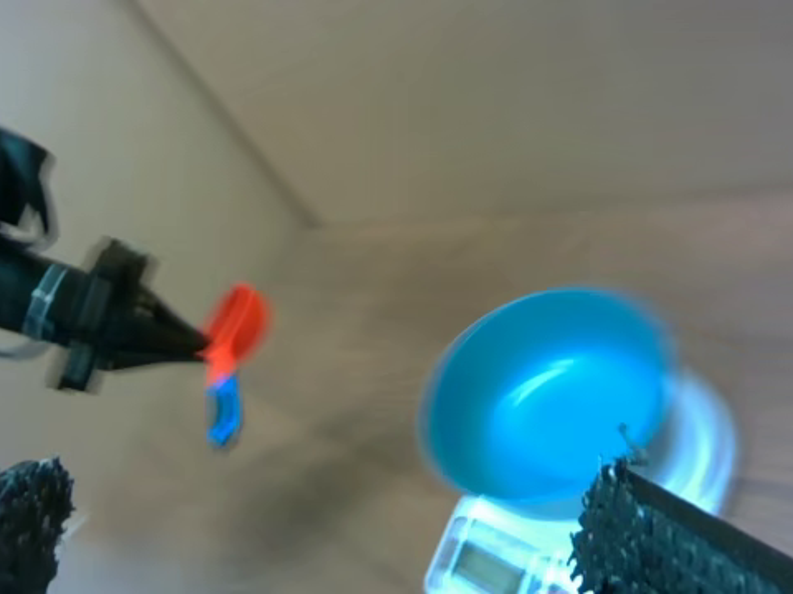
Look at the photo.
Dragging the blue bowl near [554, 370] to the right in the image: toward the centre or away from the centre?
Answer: away from the centre
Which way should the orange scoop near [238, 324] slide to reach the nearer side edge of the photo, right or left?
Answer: left
